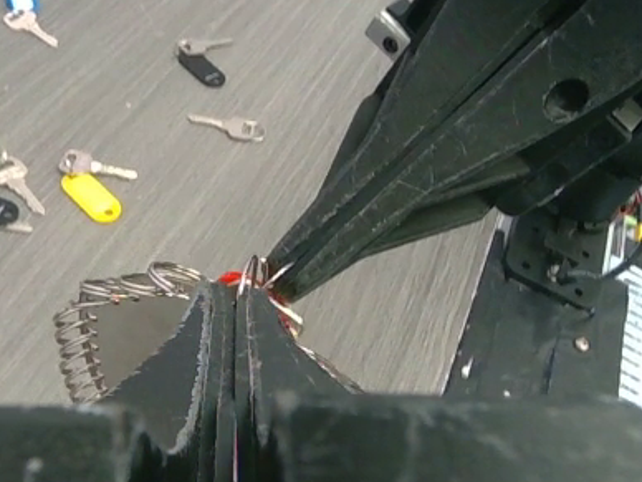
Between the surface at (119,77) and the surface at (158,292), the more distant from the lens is the surface at (119,77).
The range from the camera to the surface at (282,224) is 453 millimetres.
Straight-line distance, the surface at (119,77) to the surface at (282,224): 180 millimetres.
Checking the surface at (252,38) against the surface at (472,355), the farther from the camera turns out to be the surface at (252,38).
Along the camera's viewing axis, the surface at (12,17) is 496 millimetres out.
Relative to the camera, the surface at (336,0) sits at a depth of 641 millimetres.
